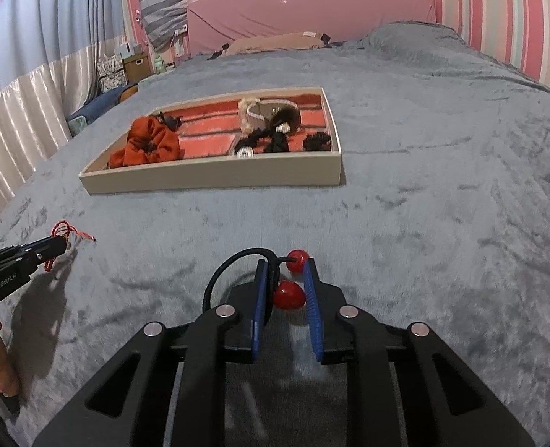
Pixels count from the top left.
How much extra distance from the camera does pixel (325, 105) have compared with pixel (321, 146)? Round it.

0.06 m.

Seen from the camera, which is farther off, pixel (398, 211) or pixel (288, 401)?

Pixel (398, 211).

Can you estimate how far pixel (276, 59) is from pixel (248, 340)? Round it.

1.02 m.

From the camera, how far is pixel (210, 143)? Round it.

0.30 m.

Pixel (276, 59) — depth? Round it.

0.81 m.

